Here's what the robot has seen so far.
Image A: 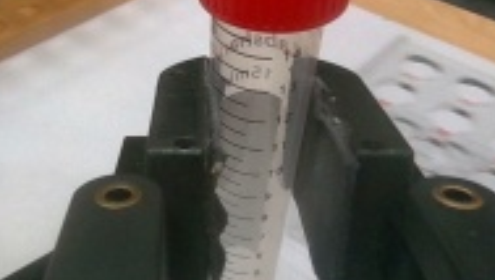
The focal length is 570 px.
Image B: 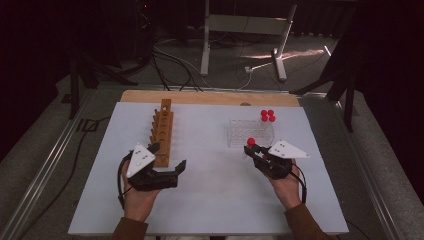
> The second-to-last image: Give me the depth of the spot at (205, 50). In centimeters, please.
37.4 cm.
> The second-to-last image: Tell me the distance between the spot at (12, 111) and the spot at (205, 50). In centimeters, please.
13.0 cm.
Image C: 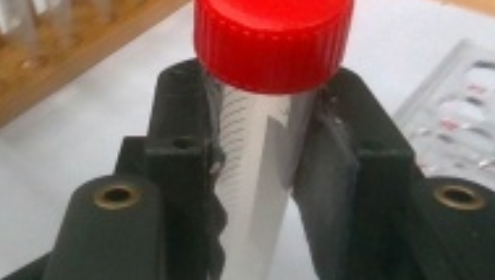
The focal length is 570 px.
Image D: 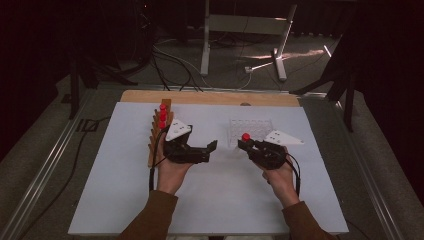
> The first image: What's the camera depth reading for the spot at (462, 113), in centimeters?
23.2 cm.
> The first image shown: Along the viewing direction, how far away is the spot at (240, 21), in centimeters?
6.2 cm.
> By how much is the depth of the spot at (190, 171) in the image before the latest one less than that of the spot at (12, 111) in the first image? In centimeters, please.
24.1 cm.
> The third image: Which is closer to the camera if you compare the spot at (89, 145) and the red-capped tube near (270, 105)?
The red-capped tube near (270, 105).
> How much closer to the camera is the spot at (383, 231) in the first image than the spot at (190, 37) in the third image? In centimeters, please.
30.5 cm.
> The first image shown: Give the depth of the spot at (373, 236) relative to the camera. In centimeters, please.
7.9 cm.
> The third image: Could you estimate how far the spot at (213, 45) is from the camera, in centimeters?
6.2 cm.
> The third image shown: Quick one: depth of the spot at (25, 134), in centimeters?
32.6 cm.
